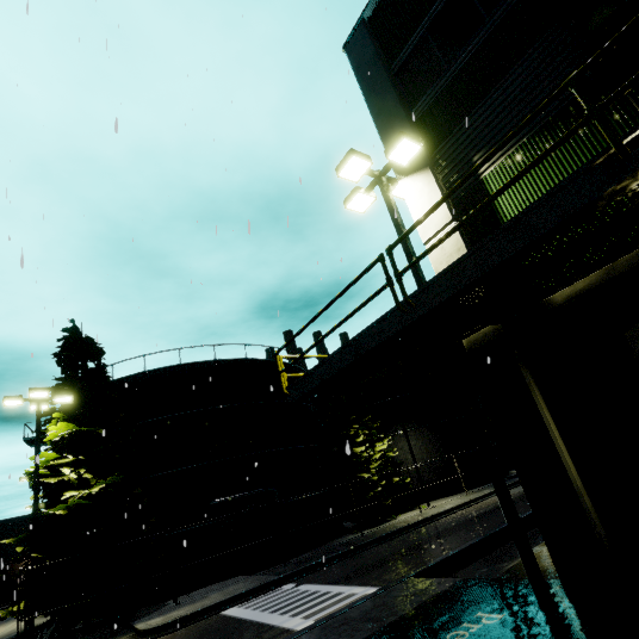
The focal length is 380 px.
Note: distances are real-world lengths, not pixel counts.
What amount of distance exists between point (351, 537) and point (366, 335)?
2119 cm

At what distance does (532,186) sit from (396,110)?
4.56m

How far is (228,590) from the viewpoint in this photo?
628 inches

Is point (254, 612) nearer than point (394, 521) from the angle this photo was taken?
Yes

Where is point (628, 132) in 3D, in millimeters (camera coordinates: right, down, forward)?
(2910, -1749, 3523)

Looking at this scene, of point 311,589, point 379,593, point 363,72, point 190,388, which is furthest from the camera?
point 190,388

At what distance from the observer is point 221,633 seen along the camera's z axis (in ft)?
36.3

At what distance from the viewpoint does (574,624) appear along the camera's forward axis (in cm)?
536

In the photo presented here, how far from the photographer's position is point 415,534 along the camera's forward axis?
718 inches

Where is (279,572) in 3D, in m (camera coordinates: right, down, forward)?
(-1.87, 12.08, 17.76)

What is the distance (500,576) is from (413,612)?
10.7ft

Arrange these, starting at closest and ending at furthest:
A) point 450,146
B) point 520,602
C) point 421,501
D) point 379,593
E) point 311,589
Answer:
point 520,602 → point 450,146 → point 379,593 → point 311,589 → point 421,501

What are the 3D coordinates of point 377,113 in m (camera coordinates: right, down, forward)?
(1.62, -5.65, 10.71)

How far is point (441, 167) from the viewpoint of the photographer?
9.04 m

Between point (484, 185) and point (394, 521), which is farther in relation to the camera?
point (394, 521)

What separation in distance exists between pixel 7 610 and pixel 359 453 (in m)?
19.8

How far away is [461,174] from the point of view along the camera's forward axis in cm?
856

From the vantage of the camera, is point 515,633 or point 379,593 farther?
point 379,593

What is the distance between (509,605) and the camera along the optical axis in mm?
6649

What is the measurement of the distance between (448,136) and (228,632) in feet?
48.4

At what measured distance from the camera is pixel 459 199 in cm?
857

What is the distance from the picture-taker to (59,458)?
18270 mm

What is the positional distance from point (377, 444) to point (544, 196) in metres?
29.4
